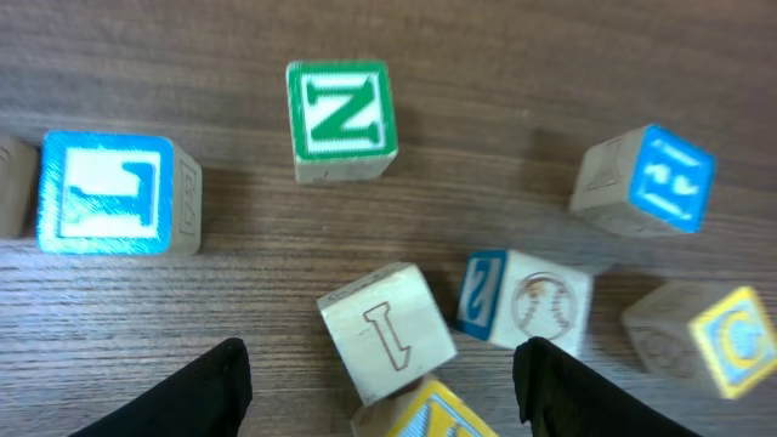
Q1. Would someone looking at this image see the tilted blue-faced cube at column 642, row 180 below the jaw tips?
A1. Nope.

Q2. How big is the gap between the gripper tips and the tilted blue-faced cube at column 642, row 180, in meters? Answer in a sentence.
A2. Measured at the fingertips, my distance to the tilted blue-faced cube at column 642, row 180 is 0.104 m.

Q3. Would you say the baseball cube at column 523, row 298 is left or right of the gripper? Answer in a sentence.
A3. Relative to my fingers, the baseball cube at column 523, row 298 is on my right.

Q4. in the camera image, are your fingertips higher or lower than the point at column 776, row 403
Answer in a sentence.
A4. In the camera image, the fingertips appear higher than the point at column 776, row 403.

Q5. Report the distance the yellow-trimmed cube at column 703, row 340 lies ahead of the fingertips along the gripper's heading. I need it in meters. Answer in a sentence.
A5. In the pointing direction, the distance still to close between the jaws and the yellow-trimmed cube at column 703, row 340 is 0.029 m.

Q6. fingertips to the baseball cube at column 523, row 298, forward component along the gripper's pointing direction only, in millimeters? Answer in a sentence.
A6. In the gripper's forward direction, the gap from the tips to the baseball cube at column 523, row 298 measures 27 mm.

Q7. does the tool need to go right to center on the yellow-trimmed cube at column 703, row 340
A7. yep

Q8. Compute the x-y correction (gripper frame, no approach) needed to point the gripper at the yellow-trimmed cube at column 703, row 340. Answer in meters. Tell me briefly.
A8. Move 0.106 m to the right and 0.022 m down.

